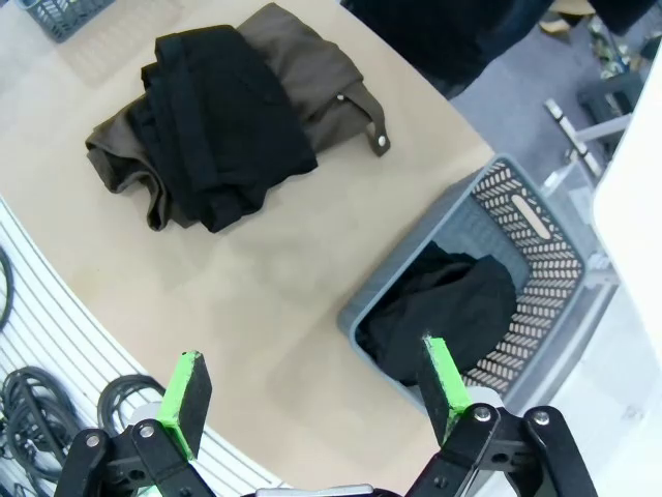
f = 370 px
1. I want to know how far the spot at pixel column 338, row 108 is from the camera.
17.4 inches
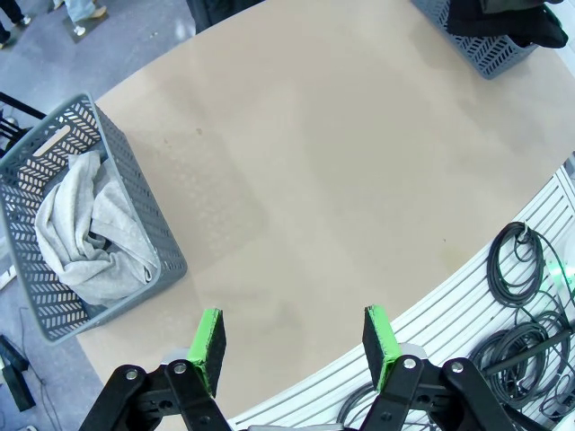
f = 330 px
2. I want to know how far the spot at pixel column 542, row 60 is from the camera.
20.2 inches
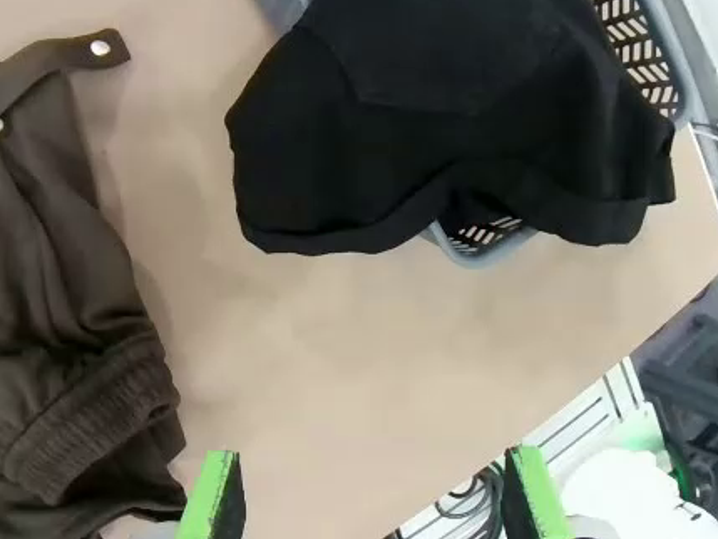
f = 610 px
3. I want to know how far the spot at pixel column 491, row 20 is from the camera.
10.1 inches
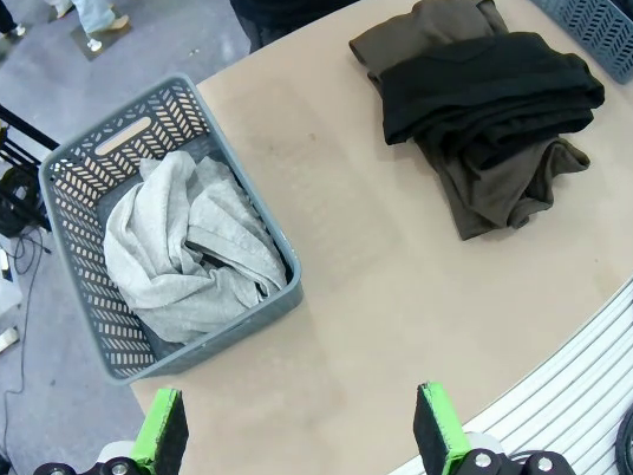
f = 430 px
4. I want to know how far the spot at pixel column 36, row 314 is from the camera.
58.1 inches
